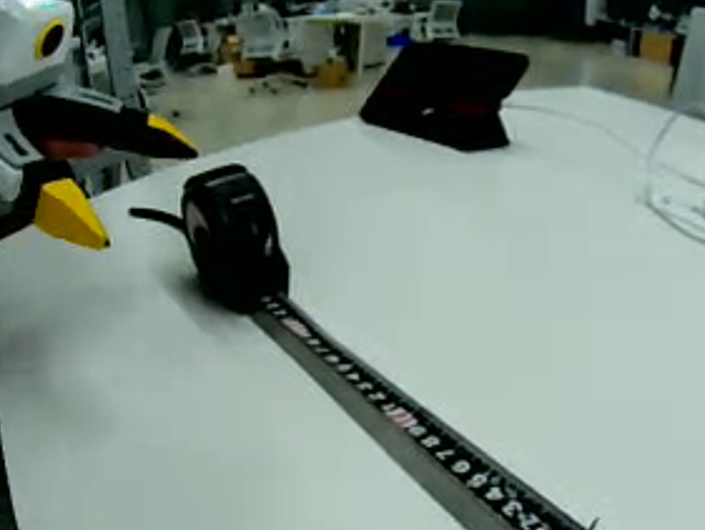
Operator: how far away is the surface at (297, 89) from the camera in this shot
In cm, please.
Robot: Looks like 418.1 centimeters.
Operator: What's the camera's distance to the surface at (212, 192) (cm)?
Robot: Roughly 32.2 centimeters from the viewpoint.
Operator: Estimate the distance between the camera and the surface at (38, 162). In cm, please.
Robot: Approximately 26.3 centimeters.
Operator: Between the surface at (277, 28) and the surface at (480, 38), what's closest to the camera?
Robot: The surface at (277, 28) is in front.
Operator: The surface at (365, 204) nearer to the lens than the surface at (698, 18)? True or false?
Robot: True
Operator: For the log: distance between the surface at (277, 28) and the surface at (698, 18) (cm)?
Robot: About 414.0 centimeters apart.
